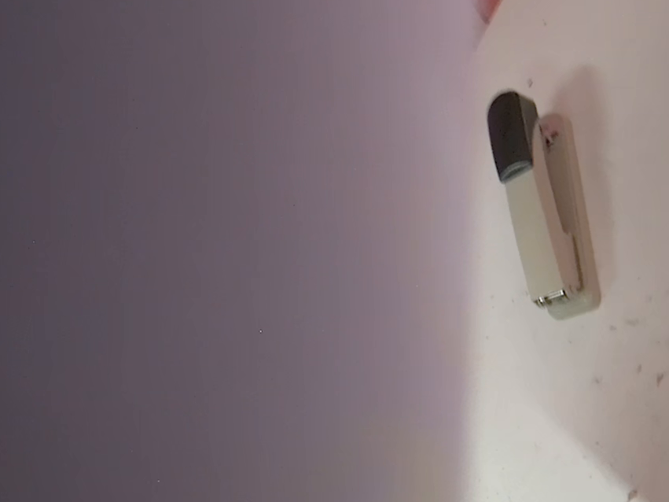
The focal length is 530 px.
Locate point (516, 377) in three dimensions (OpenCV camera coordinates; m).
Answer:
(0.128, 0.084, 0.377)

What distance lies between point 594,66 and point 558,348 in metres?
0.202

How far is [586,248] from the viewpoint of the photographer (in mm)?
365

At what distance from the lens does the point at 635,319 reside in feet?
1.068

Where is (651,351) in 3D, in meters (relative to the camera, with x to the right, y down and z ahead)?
(0.182, 0.055, 0.312)

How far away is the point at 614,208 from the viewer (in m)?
0.361

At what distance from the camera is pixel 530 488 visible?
1.118ft

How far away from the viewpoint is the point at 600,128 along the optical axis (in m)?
0.391

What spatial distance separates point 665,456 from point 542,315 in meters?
0.112

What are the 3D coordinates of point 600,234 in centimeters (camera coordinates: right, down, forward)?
(17.7, -0.9, 36.4)

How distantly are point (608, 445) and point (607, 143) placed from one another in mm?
191

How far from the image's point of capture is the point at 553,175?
1.307ft

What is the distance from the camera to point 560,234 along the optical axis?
361 millimetres

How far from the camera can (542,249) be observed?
0.356 metres

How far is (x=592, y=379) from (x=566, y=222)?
0.339ft

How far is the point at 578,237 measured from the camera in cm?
36.8
